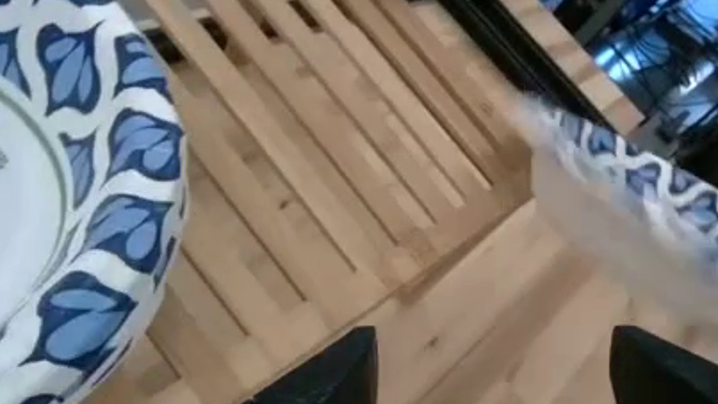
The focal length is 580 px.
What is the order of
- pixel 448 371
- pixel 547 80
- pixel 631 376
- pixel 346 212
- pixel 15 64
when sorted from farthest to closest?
pixel 547 80, pixel 448 371, pixel 346 212, pixel 15 64, pixel 631 376

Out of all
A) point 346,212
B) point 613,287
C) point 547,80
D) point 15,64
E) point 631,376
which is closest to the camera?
point 631,376

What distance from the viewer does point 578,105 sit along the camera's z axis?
2.442 ft

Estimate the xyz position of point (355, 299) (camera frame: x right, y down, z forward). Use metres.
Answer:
(-0.001, 0.041, 0.242)

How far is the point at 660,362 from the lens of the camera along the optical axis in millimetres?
80

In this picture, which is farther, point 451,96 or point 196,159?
point 451,96

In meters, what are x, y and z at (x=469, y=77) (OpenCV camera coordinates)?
(0.070, -0.078, 0.363)

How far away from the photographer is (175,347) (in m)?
0.202

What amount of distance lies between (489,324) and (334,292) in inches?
11.61

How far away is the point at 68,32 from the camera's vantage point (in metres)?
0.210

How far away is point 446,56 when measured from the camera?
36.5cm

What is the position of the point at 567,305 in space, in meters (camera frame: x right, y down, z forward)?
(0.209, 0.103, 0.550)

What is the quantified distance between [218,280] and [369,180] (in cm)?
9.3

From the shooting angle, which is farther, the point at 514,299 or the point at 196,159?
the point at 514,299

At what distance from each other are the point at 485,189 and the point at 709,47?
3.323 m

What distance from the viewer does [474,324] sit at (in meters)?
0.490

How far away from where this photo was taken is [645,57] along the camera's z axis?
9.489 feet

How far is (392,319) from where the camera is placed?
0.459 metres

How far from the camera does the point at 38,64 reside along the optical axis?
0.211m

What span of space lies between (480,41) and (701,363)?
69.9 centimetres

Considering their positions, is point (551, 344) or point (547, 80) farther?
point (547, 80)

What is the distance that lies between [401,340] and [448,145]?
0.193 meters

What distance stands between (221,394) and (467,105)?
0.730 feet
